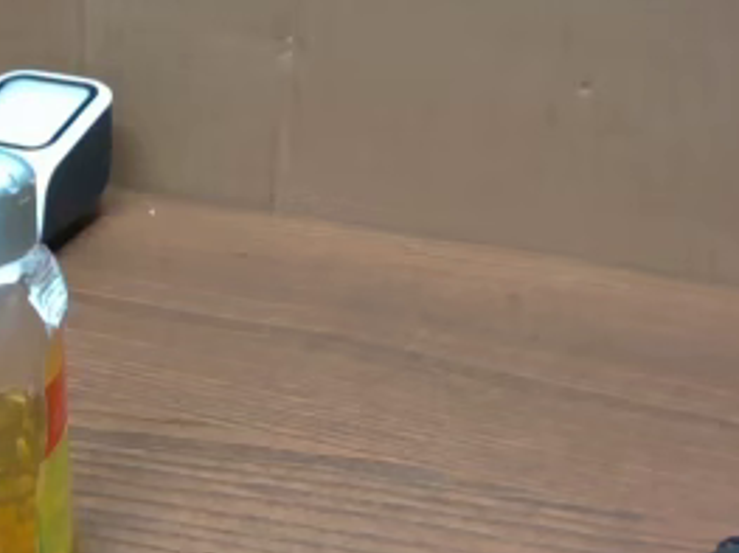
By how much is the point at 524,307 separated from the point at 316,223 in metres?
0.162

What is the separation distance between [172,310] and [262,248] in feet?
0.328

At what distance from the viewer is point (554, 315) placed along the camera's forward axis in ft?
1.836

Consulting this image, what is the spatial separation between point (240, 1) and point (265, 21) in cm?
2.1

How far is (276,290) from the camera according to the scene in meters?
0.549

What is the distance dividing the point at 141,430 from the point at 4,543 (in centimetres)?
13.0

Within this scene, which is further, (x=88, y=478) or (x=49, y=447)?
(x=88, y=478)

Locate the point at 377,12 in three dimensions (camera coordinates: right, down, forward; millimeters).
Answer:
(4, -170, 586)

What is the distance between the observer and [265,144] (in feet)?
2.083

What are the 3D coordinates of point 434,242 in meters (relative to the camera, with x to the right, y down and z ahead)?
(0.042, -0.024, 0.634)

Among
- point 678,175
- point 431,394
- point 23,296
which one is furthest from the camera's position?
point 678,175

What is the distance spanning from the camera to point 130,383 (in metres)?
0.442

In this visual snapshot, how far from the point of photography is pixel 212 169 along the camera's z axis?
2.130 ft

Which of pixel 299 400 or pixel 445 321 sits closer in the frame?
pixel 299 400

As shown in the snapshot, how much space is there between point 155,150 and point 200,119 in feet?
0.143

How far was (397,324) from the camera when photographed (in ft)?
1.728

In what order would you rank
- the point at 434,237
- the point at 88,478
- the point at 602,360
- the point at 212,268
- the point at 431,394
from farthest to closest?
1. the point at 434,237
2. the point at 212,268
3. the point at 602,360
4. the point at 431,394
5. the point at 88,478

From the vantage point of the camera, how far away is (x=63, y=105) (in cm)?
56.3

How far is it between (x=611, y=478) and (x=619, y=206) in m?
0.237

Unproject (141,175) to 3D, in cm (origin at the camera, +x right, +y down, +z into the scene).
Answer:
(-17.0, -7.5, 66.0)

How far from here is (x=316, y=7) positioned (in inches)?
23.24

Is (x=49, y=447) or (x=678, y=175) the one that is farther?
(x=678, y=175)

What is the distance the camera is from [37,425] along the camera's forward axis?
268mm
